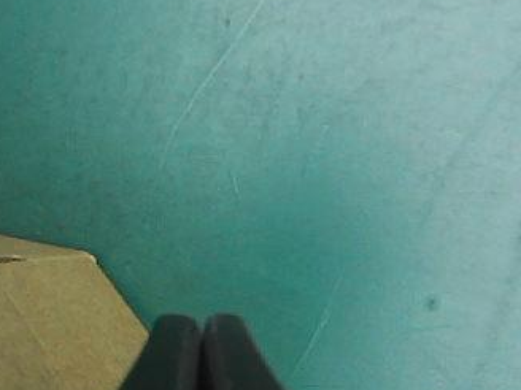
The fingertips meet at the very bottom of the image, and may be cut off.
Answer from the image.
**Question:** how do i move the hand so it points straight at the teal-green cover located at [399, 61], left/right and up/down
**Answer:** Right: 6.7 centimetres / up: 1.4 centimetres

**Question:** Tell me whether the jaws would still fall short of the teal-green cover located at [399, 61] once pushed 10 centimetres along their axis.
**Answer:** Yes

